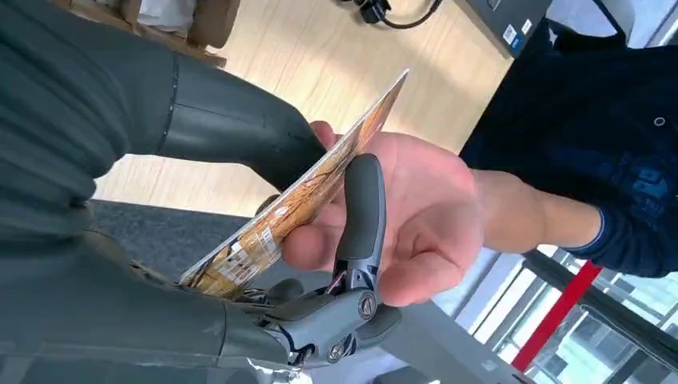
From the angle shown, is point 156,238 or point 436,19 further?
point 156,238

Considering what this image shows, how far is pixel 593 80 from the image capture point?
0.586 metres

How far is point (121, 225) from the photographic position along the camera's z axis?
103.7cm

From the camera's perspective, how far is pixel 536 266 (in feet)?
9.609

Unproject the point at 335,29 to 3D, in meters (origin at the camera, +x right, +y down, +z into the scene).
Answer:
(-0.004, -0.153, 0.318)

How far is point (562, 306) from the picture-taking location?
119.7 centimetres

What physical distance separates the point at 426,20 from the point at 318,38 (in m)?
0.135

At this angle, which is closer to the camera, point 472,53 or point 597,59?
point 472,53

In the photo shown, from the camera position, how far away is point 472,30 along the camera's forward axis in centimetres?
41.9

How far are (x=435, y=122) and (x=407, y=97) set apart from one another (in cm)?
7.8

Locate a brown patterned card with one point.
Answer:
(298,199)

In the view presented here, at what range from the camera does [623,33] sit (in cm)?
69.1

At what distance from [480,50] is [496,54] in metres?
0.039

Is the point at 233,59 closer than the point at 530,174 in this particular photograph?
Yes

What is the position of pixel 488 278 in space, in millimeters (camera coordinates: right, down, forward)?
(1320, 737, 3046)

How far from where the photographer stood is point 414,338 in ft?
3.651

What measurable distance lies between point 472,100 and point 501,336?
11.927 feet

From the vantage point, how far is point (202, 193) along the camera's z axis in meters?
0.326
